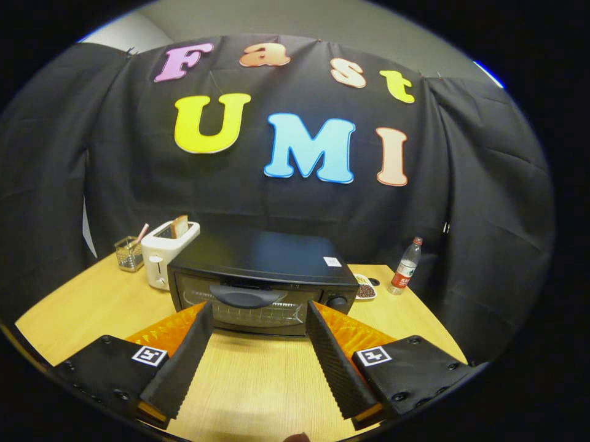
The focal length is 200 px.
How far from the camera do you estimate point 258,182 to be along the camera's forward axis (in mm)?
786

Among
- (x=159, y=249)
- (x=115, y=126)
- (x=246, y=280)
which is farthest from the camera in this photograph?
(x=115, y=126)

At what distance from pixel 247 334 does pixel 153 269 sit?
283mm

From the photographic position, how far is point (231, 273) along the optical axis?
284 millimetres

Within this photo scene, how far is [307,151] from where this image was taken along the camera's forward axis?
0.78m

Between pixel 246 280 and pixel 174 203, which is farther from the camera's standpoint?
pixel 174 203

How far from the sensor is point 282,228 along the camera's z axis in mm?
834

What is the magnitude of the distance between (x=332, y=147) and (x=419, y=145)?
49.7 cm

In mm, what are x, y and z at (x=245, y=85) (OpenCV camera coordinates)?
(-190, -712, 696)

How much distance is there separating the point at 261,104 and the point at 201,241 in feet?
2.34

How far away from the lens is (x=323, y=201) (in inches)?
32.66

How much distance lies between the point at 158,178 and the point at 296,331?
0.86 meters

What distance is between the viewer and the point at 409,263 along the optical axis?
1.676 feet

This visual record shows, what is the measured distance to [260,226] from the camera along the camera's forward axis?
2.698 ft

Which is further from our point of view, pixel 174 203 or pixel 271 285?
pixel 174 203

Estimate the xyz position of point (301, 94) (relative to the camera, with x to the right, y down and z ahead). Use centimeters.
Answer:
(5.5, -64.6, 73.4)

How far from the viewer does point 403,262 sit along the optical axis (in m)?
0.53

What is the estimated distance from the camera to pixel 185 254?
1.036 ft

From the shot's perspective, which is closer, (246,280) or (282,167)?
(246,280)

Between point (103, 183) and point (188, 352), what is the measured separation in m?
1.13

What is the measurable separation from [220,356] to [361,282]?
0.46 m

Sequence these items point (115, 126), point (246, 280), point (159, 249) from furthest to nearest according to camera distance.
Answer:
point (115, 126) → point (159, 249) → point (246, 280)

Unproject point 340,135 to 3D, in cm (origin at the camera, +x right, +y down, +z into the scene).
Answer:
(20.8, -41.6, 78.1)
